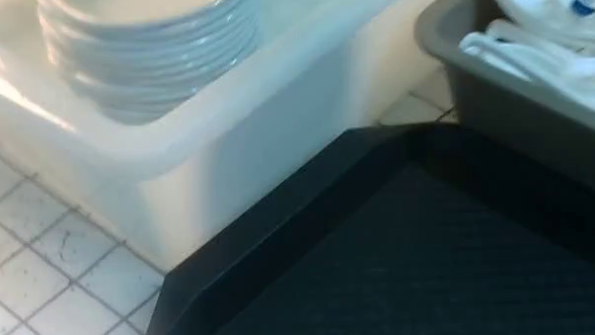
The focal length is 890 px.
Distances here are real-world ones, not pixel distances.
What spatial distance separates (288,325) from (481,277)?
0.409 feet

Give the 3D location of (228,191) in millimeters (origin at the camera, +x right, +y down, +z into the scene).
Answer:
(-41, 14, 528)

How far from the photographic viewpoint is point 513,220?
588mm

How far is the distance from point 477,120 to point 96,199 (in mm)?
261

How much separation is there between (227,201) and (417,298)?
0.431 feet

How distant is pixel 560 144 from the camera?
1.868ft

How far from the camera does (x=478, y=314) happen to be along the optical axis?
536 millimetres

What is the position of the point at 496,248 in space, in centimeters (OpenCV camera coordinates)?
(12.8, 5.2, 57.2)

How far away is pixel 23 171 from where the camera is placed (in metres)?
0.64

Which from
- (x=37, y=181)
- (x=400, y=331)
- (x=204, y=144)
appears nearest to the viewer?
(x=204, y=144)

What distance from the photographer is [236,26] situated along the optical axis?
52.4cm

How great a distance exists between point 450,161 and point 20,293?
30.1cm

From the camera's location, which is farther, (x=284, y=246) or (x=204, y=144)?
(x=284, y=246)

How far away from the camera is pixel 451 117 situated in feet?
2.16

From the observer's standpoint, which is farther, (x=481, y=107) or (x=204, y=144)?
(x=481, y=107)

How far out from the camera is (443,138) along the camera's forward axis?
0.63 meters

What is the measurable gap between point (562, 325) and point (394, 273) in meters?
0.11

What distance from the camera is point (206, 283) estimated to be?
520 mm

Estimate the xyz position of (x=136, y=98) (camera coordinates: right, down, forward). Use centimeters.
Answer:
(-9.3, -4.0, 52.2)

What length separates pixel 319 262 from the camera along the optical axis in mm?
570

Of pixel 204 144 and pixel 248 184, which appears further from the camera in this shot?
pixel 248 184

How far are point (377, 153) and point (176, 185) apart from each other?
0.556 ft

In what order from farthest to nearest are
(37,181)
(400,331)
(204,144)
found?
(37,181), (400,331), (204,144)
